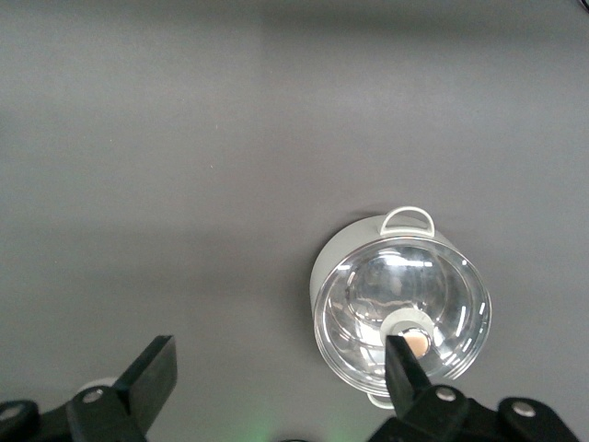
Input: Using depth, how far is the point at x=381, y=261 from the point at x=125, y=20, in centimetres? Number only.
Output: 53.1
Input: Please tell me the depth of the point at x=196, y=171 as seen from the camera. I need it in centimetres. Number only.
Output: 56.9
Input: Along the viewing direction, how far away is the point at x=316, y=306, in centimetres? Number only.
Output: 49.2
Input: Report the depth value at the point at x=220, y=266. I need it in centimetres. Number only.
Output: 60.5
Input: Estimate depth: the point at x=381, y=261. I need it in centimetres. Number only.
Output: 56.9
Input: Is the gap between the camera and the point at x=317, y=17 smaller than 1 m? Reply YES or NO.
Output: YES
